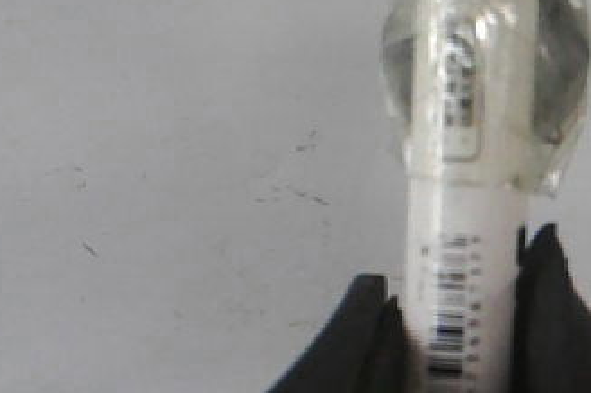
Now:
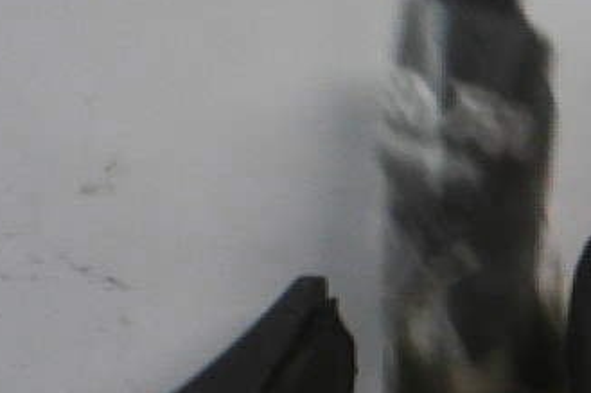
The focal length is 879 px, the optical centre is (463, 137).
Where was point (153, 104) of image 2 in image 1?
[330, 95]
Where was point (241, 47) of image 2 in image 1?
[378, 57]
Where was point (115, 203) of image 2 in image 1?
[313, 155]
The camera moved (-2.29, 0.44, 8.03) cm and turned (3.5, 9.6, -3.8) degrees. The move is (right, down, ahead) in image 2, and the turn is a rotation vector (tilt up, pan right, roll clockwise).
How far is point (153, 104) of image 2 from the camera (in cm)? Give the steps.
In image 1: (330, 95)
Lens distortion: small
Without the rotation = (330, 95) rotated by (-3.5, -9.6, 3.8) degrees = (176, 134)
Disparity in y = 134 - 104 = 30 px
Pixels from centre = 134 - 137 = -3 px
Depth = (focal length * move down - pixels from centre * move ahead) / disparity = (879 * 0.44 - (-3) * 8.03) / 30 = (386.76 - (-24.09)) / 30 = 410.85 / 30 = 13.7 cm
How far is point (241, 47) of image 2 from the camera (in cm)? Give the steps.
In image 1: (378, 57)
Lens distortion: small
Without the rotation = (378, 57) rotated by (-3.5, -9.6, 3.8) degrees = (230, 99)
Disparity in y = 99 - 47 = 52 px
Pixels from centre = 99 - 137 = -38 px
Depth = (focal length * move down - pixels from centre * move ahead) / disparity = (879 * 0.44 - (-38) * 8.03) / 52 = (386.76 - (-305.14)) / 52 = 691.9 / 52 = 13.3 cm
